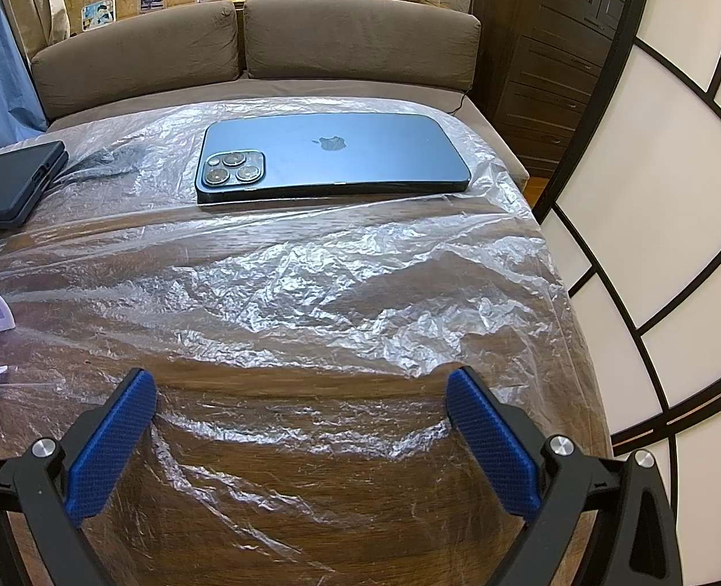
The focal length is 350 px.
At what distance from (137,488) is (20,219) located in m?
0.162

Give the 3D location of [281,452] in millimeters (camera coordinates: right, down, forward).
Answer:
(-23, 49, 99)

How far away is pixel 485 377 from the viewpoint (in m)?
0.121

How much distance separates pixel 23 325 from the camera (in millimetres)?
100

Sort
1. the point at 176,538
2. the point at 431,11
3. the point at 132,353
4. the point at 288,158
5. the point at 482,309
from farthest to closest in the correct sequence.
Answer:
the point at 431,11 → the point at 288,158 → the point at 482,309 → the point at 132,353 → the point at 176,538

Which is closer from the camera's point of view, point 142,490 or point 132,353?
point 142,490

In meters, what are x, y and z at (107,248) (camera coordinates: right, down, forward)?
(-0.113, -0.019, 0.128)

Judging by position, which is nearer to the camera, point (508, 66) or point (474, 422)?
point (474, 422)

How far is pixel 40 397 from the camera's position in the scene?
88mm

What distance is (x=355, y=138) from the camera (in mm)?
180

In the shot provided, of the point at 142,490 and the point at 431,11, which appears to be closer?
the point at 142,490

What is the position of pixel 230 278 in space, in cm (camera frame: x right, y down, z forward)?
(-5.0, -0.6, 12.9)

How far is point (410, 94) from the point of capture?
115.1 centimetres

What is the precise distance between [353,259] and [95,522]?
13.9 cm

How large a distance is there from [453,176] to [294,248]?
0.092 m

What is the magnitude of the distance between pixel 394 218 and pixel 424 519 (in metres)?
0.122

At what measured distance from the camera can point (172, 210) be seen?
144mm

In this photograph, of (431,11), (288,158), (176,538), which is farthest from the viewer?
(431,11)

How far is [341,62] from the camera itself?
1.091m

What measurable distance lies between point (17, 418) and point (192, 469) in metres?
0.080

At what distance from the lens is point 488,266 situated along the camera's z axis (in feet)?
0.489

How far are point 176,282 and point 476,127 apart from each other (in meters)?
1.230

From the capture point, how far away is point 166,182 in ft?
0.505
